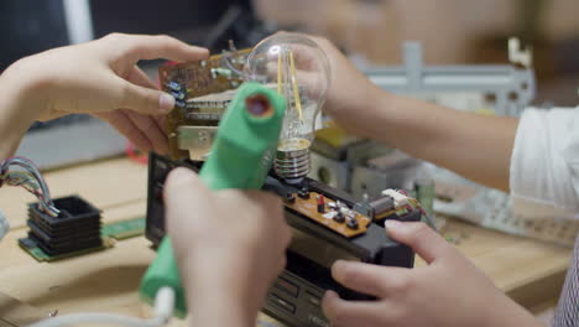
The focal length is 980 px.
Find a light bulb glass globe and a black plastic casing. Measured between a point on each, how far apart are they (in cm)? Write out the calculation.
Light bulb glass globe: pixel (297, 91), depth ≈ 69.0 cm
Black plastic casing: pixel (66, 227), depth ≈ 76.3 cm
Gap in the image plane ≈ 20.6 cm
Depth gap = 76.3 - 69.0 = 7.3 cm
Distance = √(gap in the image plane² + depth gap²) = √(20.6² + 7.3²) = 21.9 cm
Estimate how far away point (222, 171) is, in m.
0.573
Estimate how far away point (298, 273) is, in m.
0.658
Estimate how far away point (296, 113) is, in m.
0.691
